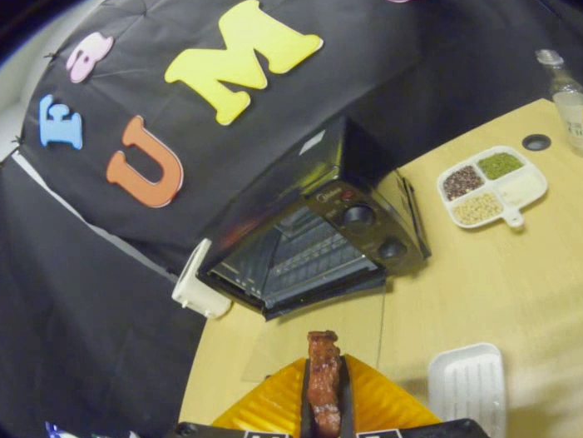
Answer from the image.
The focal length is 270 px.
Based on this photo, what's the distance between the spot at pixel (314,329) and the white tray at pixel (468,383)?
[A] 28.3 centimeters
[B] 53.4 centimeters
A

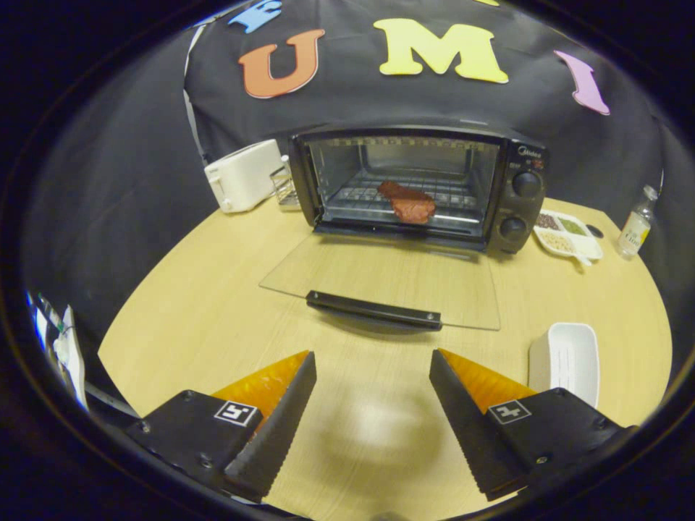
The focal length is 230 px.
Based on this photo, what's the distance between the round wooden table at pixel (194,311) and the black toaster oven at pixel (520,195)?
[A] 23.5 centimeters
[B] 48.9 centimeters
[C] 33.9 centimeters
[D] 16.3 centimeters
B

